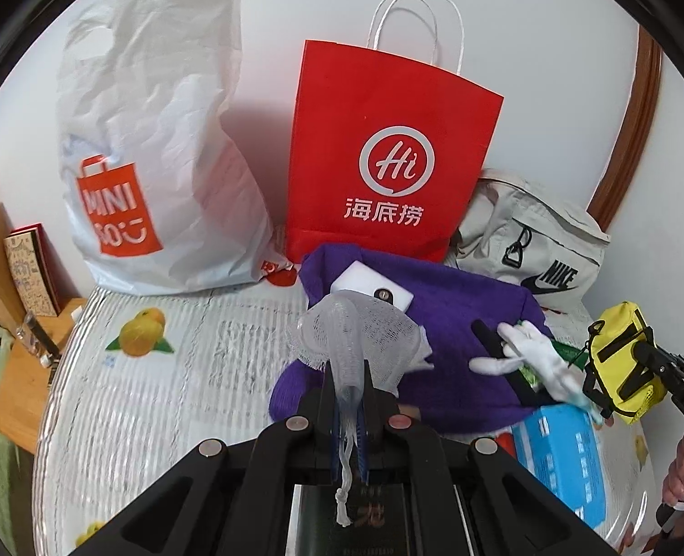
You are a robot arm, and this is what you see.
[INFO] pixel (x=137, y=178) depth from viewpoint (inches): 6.4
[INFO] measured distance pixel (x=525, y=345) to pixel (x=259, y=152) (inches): 16.4
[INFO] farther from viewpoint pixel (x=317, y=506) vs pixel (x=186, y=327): pixel (x=186, y=327)
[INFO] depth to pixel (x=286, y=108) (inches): 12.7
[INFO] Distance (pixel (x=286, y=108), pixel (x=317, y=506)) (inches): 16.5
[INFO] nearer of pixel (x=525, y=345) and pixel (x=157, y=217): pixel (x=157, y=217)
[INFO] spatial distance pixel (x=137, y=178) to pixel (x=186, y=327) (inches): 6.4
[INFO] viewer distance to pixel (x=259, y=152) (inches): 14.1
